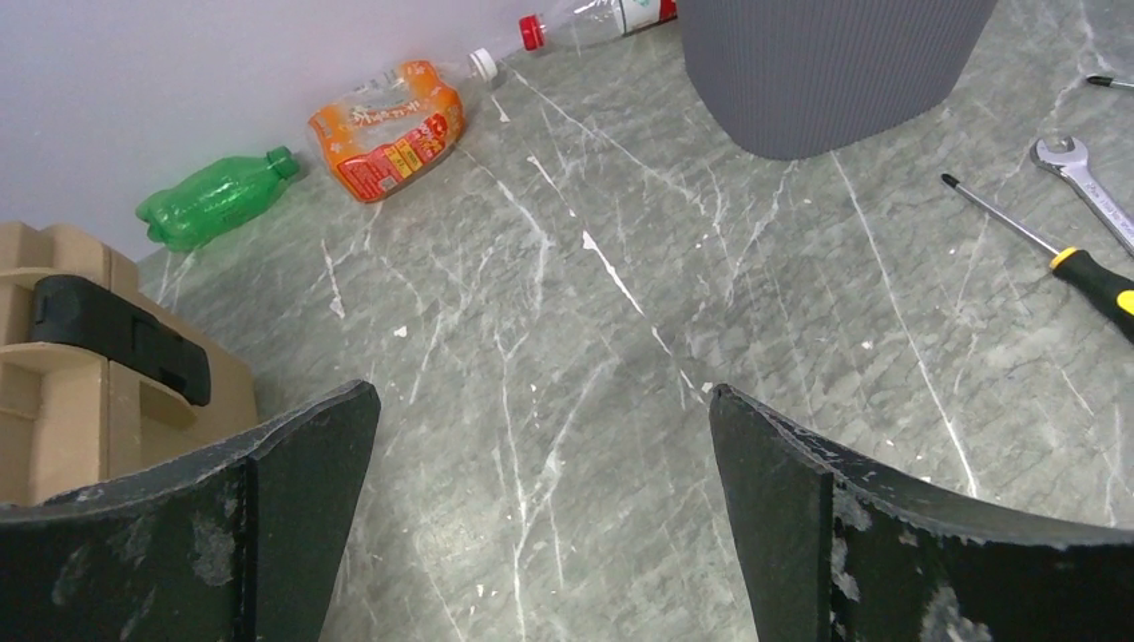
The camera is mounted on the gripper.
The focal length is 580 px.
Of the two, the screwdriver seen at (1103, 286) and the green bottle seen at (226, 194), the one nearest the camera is the screwdriver.
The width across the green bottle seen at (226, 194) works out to 2.5 inches.
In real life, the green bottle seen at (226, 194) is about 6.5 inches long.
